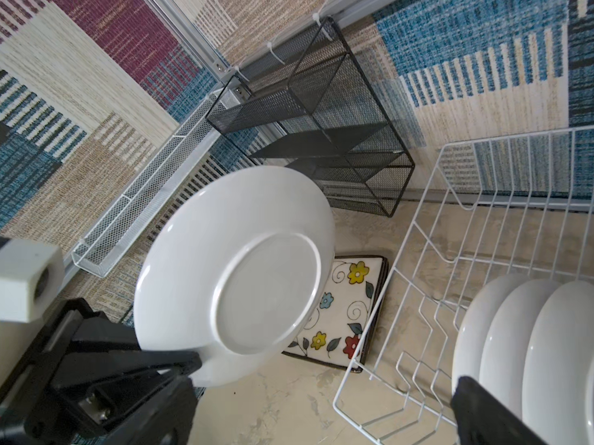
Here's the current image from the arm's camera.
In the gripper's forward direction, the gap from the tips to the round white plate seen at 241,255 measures 11.7 cm.
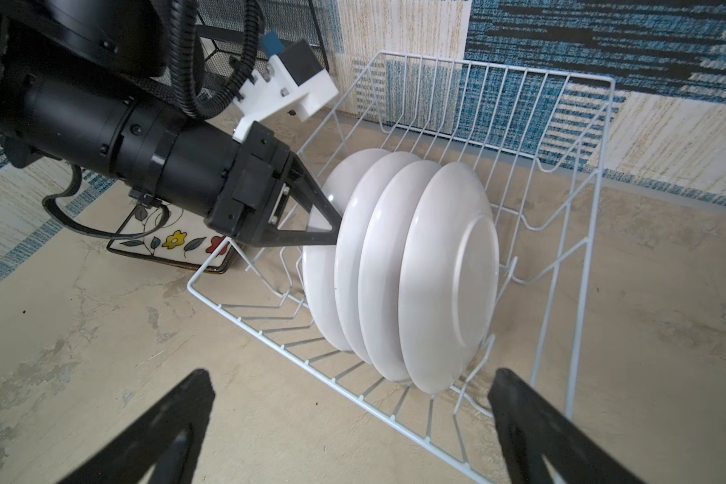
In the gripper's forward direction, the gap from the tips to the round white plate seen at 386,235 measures 13.3 cm.
